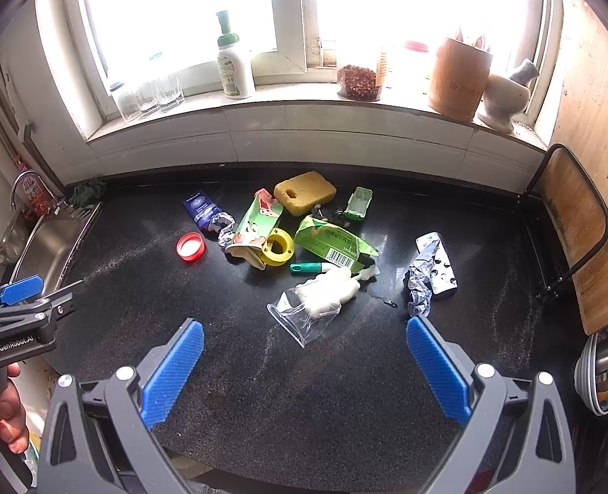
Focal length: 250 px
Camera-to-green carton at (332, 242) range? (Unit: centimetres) 37.0 centimetres
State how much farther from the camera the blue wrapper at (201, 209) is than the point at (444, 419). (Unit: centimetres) 21.5 centimetres
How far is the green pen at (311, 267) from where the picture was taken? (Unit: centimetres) 37.2 centimetres
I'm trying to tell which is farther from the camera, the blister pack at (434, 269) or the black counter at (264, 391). the blister pack
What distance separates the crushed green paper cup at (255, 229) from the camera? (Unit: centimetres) 36.5 centimetres
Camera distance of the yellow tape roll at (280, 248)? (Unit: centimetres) 40.7 centimetres
